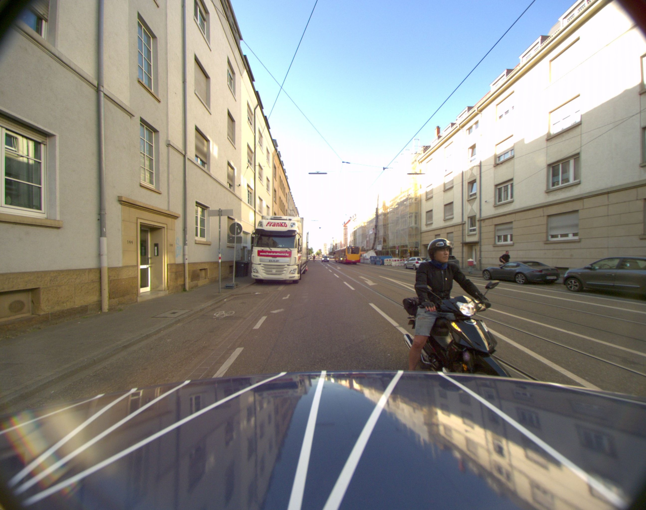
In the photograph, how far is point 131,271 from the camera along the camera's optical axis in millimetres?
6518

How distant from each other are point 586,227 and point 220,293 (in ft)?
62.4

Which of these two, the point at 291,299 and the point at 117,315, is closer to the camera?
the point at 117,315

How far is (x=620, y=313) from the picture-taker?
21.5 ft

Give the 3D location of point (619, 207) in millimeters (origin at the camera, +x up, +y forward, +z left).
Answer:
(2395, 10930, -14248)

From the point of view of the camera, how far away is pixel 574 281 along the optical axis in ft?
31.8

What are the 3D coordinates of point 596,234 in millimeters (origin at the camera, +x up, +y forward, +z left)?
(1206, 11850, -14233)

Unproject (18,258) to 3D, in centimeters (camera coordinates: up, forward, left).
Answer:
(-3, 405, 545)

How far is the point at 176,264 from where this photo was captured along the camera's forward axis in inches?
343

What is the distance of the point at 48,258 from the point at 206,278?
6.68 metres

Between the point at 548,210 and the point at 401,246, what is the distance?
21.4m

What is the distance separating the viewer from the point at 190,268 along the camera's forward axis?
376 inches

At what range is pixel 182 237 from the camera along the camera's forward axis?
8.95m

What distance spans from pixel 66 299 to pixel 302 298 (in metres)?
6.17

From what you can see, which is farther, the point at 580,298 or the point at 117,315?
the point at 580,298

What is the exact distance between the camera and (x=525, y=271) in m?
11.9

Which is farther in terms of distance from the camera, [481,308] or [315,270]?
[315,270]

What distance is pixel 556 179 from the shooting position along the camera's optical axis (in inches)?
549

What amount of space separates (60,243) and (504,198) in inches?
947

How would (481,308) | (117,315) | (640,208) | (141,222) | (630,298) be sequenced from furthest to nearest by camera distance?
(640,208) → (630,298) → (141,222) → (117,315) → (481,308)

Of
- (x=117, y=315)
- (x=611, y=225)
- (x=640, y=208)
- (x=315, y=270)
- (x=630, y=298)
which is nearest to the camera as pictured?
(x=117, y=315)

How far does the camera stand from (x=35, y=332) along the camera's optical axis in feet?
13.9

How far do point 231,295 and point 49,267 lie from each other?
494 centimetres
